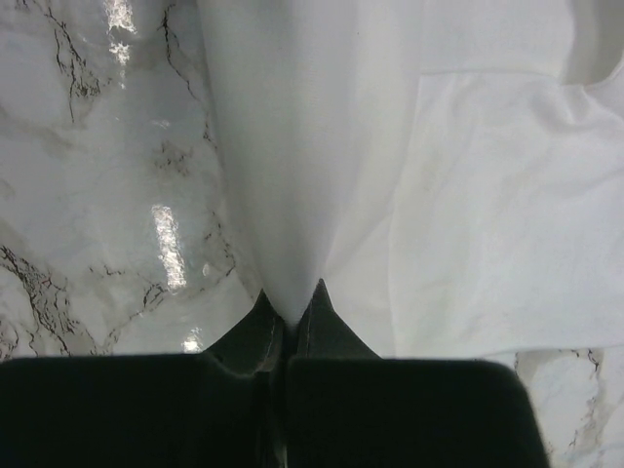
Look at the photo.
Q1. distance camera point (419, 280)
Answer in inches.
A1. Looks like 7.1 inches.

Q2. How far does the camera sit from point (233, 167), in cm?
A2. It's 16.1 centimeters away.

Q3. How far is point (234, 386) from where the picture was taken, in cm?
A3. 4.4 centimeters or so.

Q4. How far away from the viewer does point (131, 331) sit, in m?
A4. 0.174 meters from the camera.

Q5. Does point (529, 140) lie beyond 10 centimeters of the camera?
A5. Yes

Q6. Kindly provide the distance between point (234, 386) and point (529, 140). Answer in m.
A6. Best guess: 0.176 meters.

